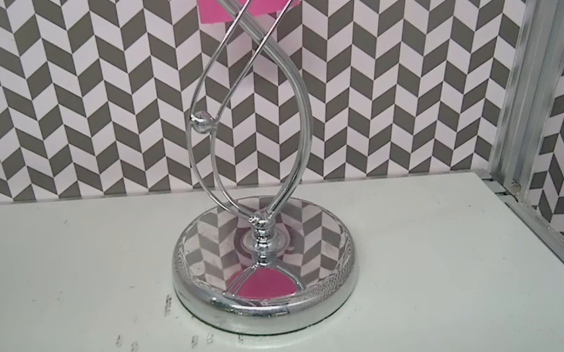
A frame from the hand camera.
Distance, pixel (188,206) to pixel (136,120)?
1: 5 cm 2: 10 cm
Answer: 2: 10 cm
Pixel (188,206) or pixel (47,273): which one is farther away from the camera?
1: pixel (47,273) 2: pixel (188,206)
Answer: 2: pixel (188,206)
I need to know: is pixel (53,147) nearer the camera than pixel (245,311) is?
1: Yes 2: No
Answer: 2: No
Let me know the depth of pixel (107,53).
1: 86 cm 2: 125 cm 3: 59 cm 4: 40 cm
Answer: 4: 40 cm
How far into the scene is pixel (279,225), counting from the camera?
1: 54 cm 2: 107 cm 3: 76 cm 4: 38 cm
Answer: 4: 38 cm
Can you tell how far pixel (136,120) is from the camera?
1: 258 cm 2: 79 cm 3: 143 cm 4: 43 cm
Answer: 4: 43 cm
